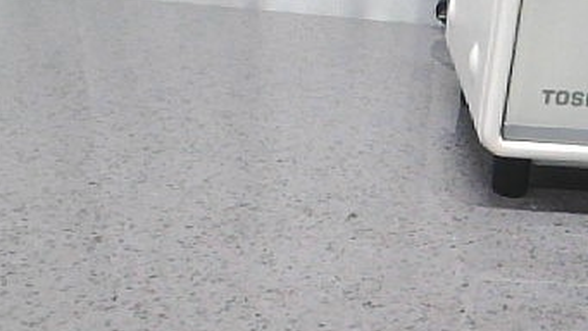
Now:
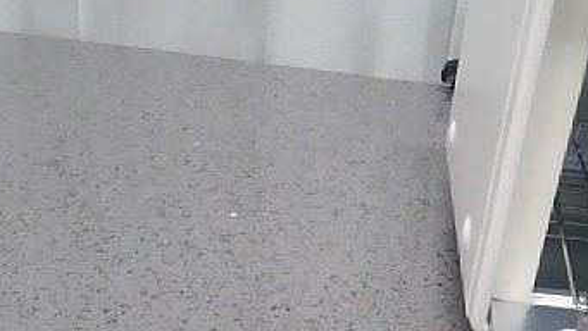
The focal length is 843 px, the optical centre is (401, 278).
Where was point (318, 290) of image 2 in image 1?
[325, 155]
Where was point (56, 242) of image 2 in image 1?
[57, 122]
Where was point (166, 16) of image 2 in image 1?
out of view
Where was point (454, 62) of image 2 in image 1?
out of view
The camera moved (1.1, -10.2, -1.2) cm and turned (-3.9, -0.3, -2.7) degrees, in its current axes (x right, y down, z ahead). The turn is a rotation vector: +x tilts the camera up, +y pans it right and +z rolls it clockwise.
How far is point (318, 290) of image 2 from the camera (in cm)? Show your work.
In image 1: (325, 155)
Lens distortion: small
With the camera's turn undone = (325, 155) rotated by (3.9, 0.3, 2.7) degrees = (336, 92)
Shift in y = 92 - 290 = -198 px
Pixels from centre = 92 - 278 = -186 px
Depth = (focal length * move down - pixels from centre * move ahead) / shift = (843 * (-10.2) - (-186) * (-1.2)) / (-198) = (-8598.6 - 223.2) / (-198) = -8821.8 / (-198) = 44.6 cm
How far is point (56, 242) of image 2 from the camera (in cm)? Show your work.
In image 1: (57, 122)
Lens distortion: small
With the camera's turn undone = (57, 122) rotated by (3.9, 0.3, 2.7) degrees = (66, 46)
Shift in y = 46 - 242 = -196 px
Pixels from centre = 46 - 278 = -232 px
Depth = (focal length * move down - pixels from centre * move ahead) / shift = (843 * (-10.2) - (-232) * (-1.2)) / (-196) = (-8598.6 - 278.4) / (-196) = -8877 / (-196) = 45.3 cm
